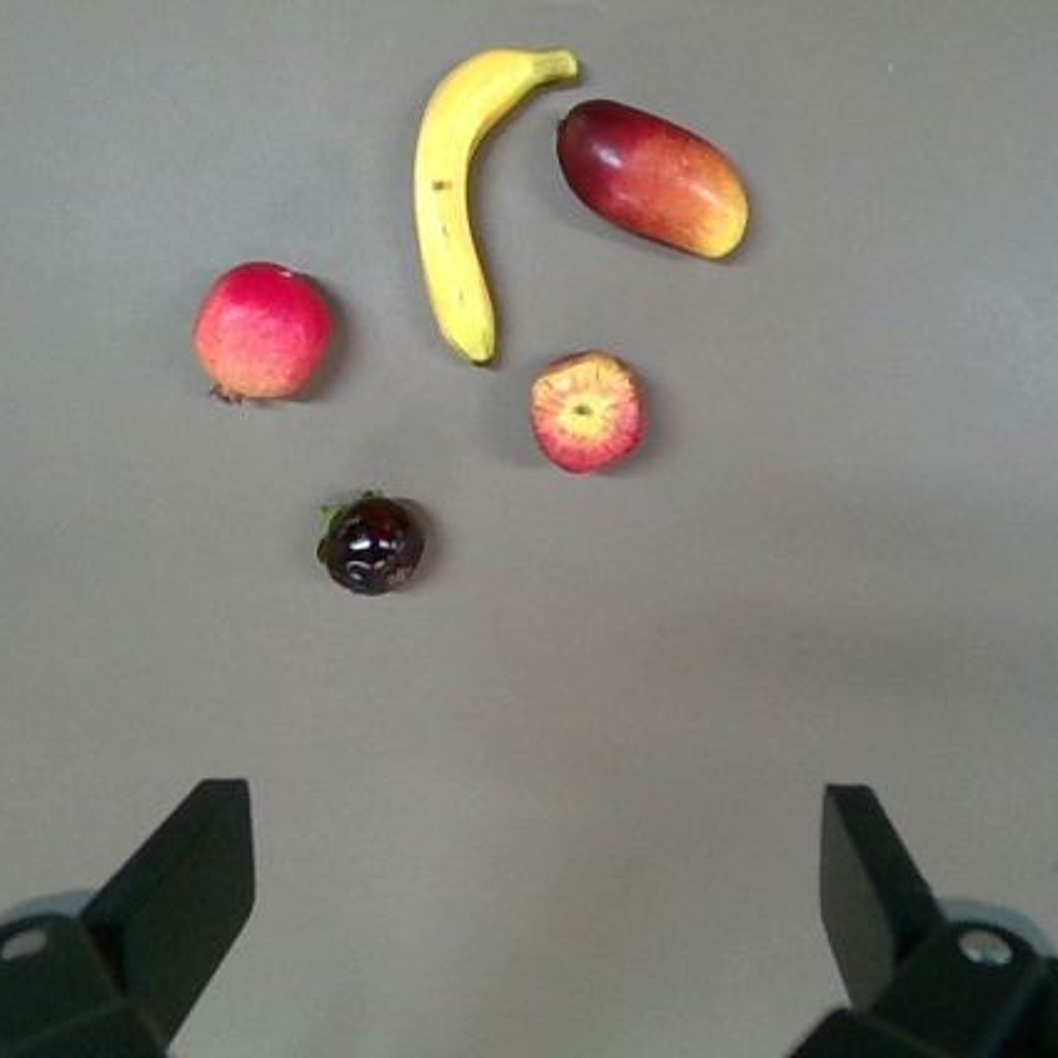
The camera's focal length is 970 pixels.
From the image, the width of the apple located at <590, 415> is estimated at 6.4 centimetres.
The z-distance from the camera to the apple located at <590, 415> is 55.1 centimetres.
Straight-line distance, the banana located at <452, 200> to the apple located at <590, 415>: 15.0 centimetres.
